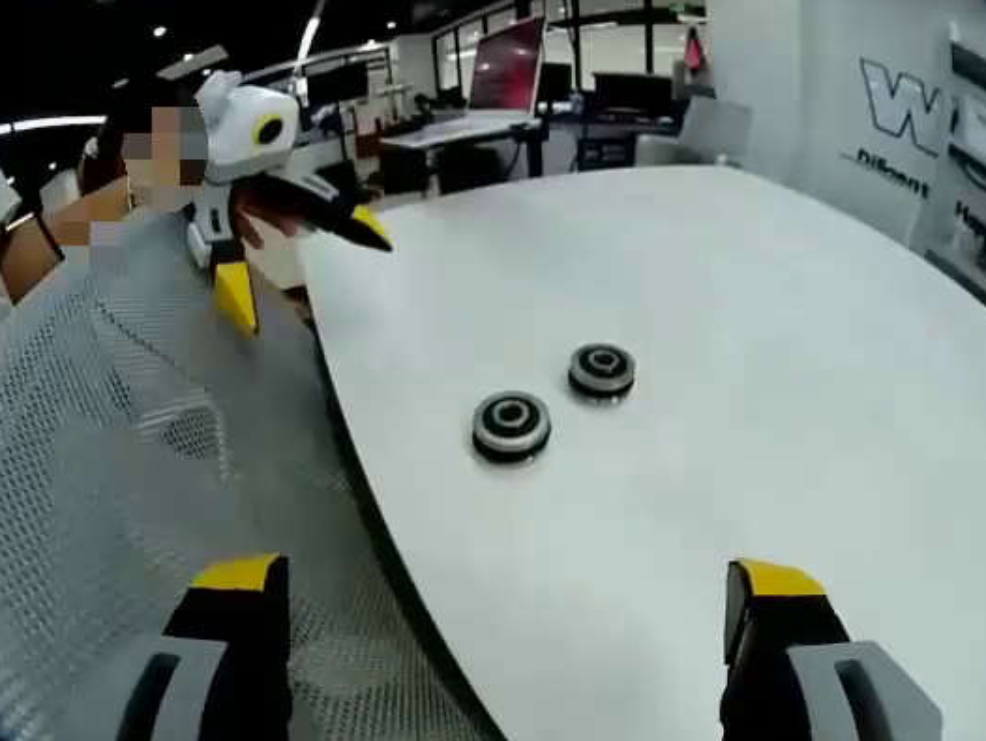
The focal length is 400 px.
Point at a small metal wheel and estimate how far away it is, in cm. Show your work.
Location: (510, 424)
Endpoints: (473, 426), (550, 426)
Apparent span = 550 - 473 = 77 px
Physical span ≈ 4.1 cm
Depth = focal length · physical span / apparent span = 400 · 4.1 / 77 = 21.3 cm
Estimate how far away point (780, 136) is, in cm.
126.8
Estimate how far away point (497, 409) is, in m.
0.22
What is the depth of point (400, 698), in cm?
10.8
